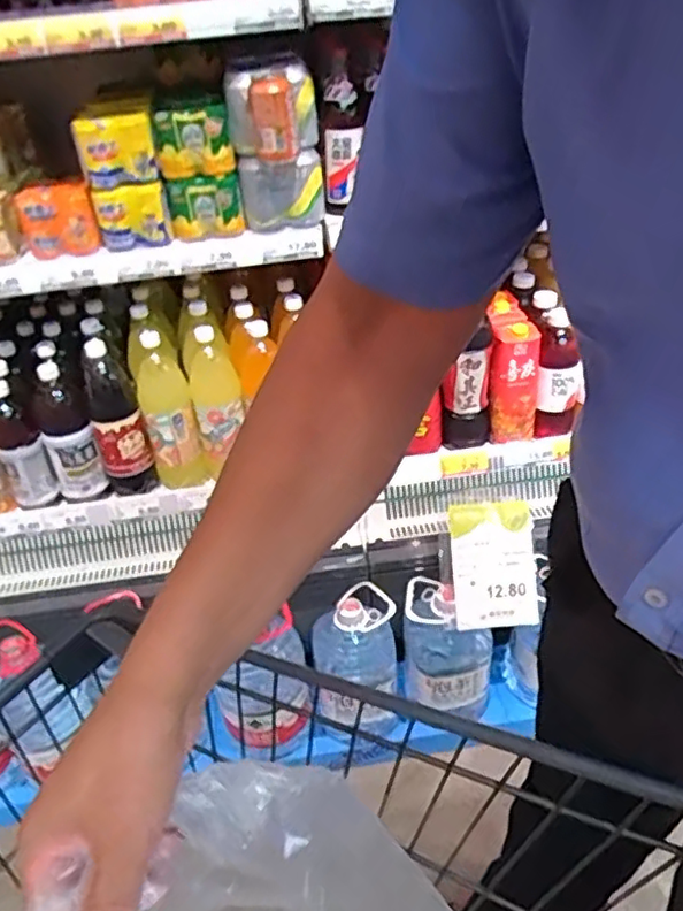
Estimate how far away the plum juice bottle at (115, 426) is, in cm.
121.2
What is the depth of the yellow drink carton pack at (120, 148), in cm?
109.4
